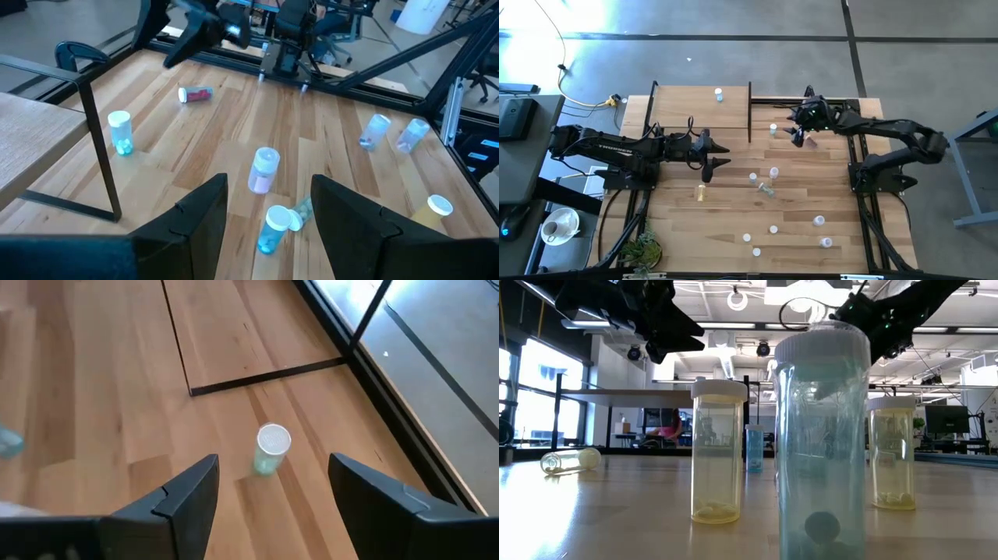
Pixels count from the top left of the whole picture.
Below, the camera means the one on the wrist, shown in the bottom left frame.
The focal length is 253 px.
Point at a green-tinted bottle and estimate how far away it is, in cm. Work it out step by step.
Location: (271, 448)
Endpoints: (256, 448), (286, 451)
Apparent span = √((286 − 256)² + (451 − 448)²) = 30 px
Actual span ≈ 2.3 cm
Depth = focal length × actual span ÷ apparent span = 253 × 2.3 ÷ 30 = 19.4 cm
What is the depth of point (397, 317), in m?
1.765
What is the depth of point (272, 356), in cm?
32.1
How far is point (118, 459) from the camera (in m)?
0.237
